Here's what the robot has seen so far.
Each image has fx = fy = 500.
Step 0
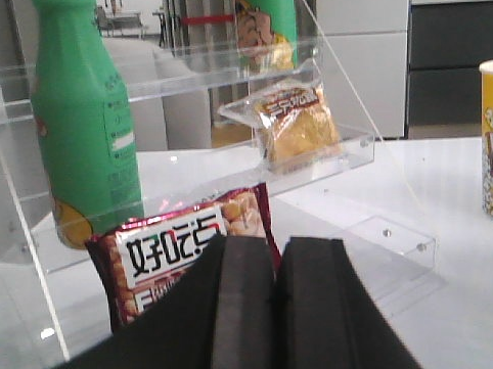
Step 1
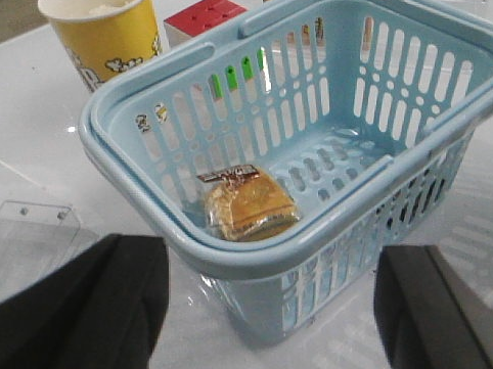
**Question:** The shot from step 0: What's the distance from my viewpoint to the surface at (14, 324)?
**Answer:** 18.9 inches

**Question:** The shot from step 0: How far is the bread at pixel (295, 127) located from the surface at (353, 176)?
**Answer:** 12.2 inches

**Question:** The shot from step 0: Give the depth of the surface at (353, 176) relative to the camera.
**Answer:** 30.1 inches

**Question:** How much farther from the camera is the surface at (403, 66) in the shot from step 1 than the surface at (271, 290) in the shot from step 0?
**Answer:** 15.0 inches

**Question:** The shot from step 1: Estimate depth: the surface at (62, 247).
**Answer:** 21.5 inches

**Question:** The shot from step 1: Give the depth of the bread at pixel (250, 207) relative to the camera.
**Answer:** 18.6 inches

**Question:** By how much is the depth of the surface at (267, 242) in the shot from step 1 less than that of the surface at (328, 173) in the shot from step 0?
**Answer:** 8.1 inches

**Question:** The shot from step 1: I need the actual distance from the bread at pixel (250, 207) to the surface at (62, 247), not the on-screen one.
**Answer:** 8.4 inches

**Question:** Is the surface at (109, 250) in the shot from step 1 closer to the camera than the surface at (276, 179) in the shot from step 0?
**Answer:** yep

